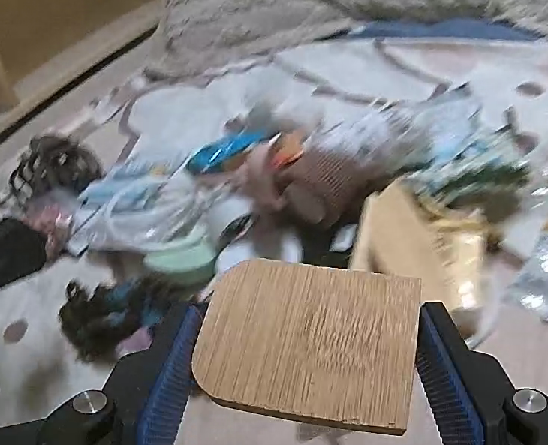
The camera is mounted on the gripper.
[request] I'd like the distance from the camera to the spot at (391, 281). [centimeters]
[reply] Somewhere near 12cm.
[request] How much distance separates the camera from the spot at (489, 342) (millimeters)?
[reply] Roughly 207mm.
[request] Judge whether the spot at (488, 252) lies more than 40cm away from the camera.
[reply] No
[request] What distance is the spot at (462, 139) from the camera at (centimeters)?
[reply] 27cm.
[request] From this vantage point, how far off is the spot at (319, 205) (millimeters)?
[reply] About 265mm.
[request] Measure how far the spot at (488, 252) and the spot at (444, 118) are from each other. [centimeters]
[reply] My estimate is 10cm.
